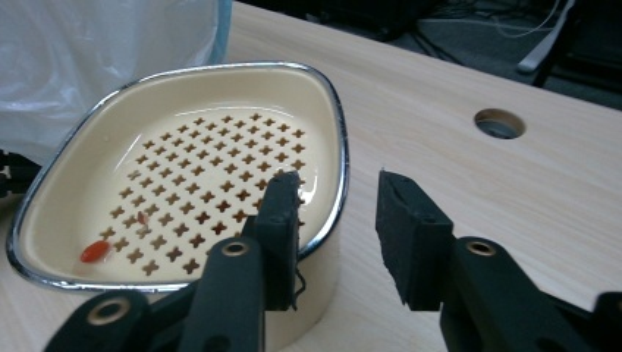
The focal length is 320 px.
**What distance is there between the cream strainer pot at (182, 198) and pixel (103, 35) (centimetres)? Digits only.**
12.2

**which one is more distant the cream strainer pot at (182, 198) or pixel (103, 35)**
pixel (103, 35)

**Compared with pixel (336, 211), is pixel (414, 195) closer to the camera? Reply YES or NO.**
YES.

**what depth is pixel (377, 113) at
Answer in centimetres. Digits only.**
35.8

**How far away from the viewer does pixel (594, 250) sit (centimetres)? Digits only.**
23.5

**I'd like the distance from the camera to pixel (229, 170). Answer in centimetres. Digits only.**
17.7

